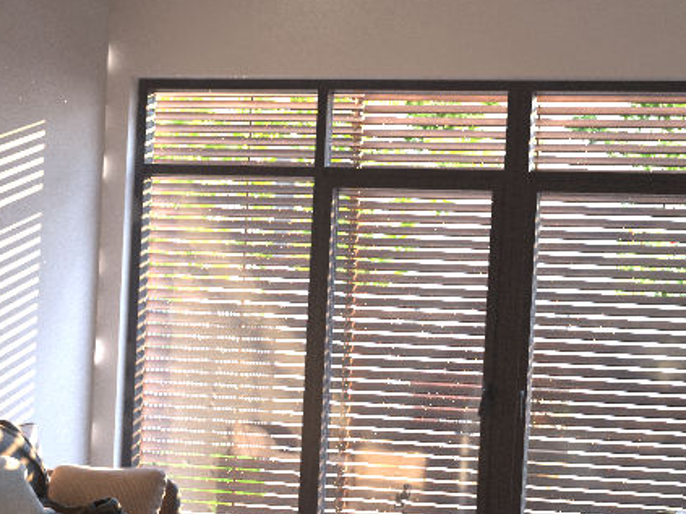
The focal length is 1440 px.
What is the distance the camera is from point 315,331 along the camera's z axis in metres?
8.25

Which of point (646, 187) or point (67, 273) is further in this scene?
point (67, 273)

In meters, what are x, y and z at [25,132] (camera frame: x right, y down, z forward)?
(-1.64, -0.63, 7.87)

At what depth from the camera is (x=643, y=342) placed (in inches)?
304

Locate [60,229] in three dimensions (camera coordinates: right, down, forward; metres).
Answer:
(-1.53, -0.14, 8.20)

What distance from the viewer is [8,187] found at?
7715 millimetres

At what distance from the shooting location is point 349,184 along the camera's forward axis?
27.1ft

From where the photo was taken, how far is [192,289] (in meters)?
8.59

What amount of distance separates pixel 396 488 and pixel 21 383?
2.10 m

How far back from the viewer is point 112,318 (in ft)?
28.0

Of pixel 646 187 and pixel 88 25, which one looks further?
pixel 88 25

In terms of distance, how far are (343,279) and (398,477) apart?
3.85 feet

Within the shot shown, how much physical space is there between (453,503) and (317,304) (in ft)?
4.51

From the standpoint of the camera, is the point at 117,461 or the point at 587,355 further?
the point at 117,461

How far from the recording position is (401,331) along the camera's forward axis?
816 cm

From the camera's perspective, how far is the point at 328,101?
27.5ft

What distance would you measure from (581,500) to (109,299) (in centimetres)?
297

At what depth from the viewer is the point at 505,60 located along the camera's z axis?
7959mm

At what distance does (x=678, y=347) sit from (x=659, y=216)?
0.72 metres

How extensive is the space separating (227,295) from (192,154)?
0.85 meters

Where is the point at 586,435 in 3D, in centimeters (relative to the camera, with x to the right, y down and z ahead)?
(133, 97, 777)
